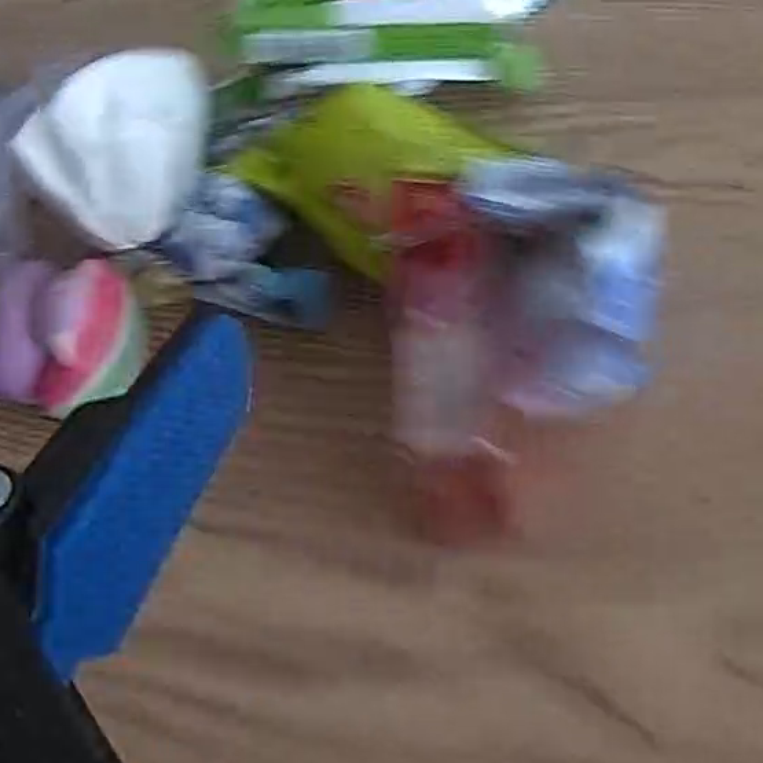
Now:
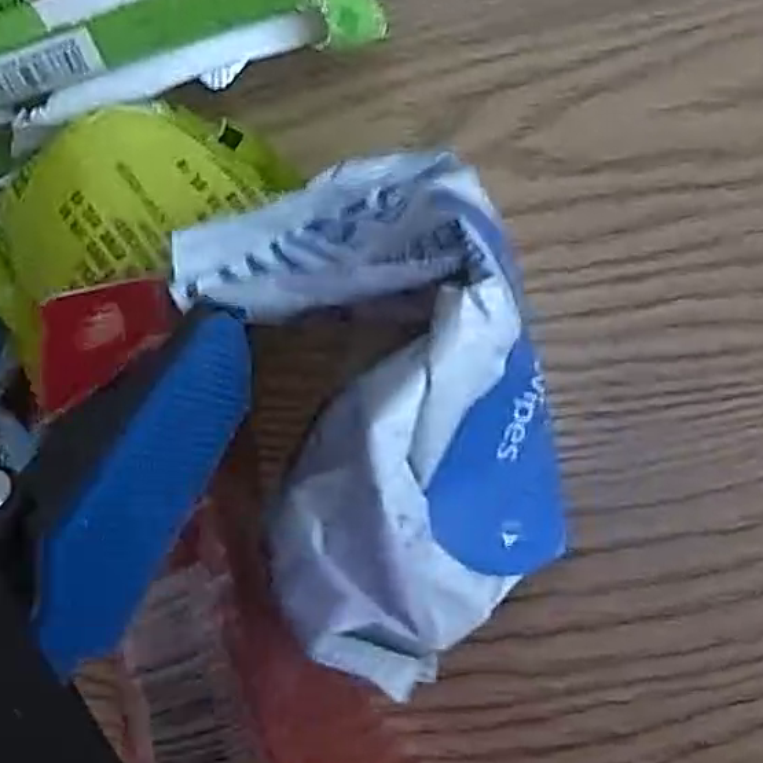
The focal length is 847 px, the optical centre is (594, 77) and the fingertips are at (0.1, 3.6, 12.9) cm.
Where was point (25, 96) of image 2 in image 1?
[297, 67]
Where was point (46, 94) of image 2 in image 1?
[304, 64]
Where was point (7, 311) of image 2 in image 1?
[285, 195]
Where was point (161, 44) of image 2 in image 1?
[394, 55]
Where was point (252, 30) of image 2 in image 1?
[451, 63]
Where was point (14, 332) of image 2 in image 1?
[291, 208]
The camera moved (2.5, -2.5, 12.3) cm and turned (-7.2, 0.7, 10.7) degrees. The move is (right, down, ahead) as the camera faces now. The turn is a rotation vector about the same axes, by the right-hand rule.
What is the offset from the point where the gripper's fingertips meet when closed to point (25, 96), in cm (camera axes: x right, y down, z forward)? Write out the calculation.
Match in image 1: (297, 67)
Lens distortion: too large to triangulate
Depth ≈ 17.7 cm
Right of the camera ≈ -14.2 cm
Down from the camera ≈ 0.5 cm
From the fingertips = (right, down, depth) - fingertips = (-14.2, 0.5, 17.7) - (0.1, 3.6, 12.9) = (-14.3, -3.1, 4.8) cm
Would closing now pinch that exact spot? no
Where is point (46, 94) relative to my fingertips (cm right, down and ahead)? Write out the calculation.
Match in image 1: (304, 64)
Lens distortion: too large to triangulate
Depth ≈ 18.0 cm
Right of the camera ≈ -13.8 cm
Down from the camera ≈ 0.4 cm
From the fingertips = (right, down, depth) - fingertips = (-13.8, 0.4, 18.0) - (0.1, 3.6, 12.9) = (-13.9, -3.2, 5.1) cm
Would closing now pinch that exact spot? no
